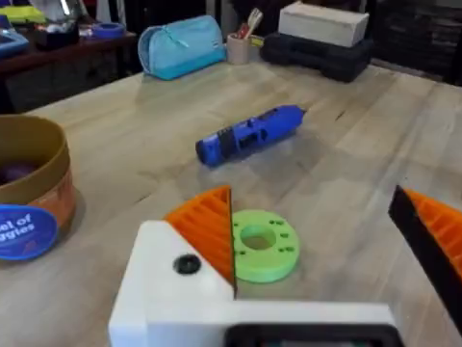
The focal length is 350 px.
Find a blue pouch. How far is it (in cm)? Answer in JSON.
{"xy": [181, 46], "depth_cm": 76.6}
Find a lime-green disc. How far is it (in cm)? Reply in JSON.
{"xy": [267, 242], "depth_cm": 39.3}
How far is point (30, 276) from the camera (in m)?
0.346
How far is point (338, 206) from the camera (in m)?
0.454
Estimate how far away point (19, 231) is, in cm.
32.7
